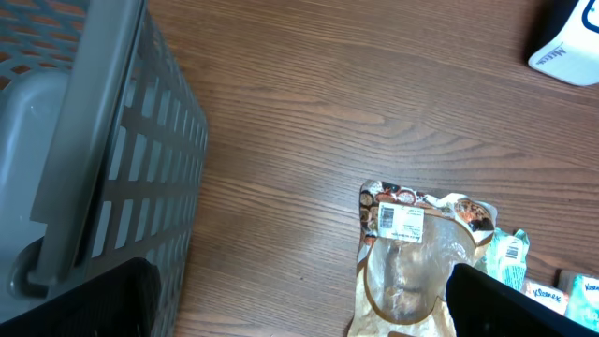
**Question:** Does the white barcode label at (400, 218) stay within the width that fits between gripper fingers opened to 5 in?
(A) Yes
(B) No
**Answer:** A

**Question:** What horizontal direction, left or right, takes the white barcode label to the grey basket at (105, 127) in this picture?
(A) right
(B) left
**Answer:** B

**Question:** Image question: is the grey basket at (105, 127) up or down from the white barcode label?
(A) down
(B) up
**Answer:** B

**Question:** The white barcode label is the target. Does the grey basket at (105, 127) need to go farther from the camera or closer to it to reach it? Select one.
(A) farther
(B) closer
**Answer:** A

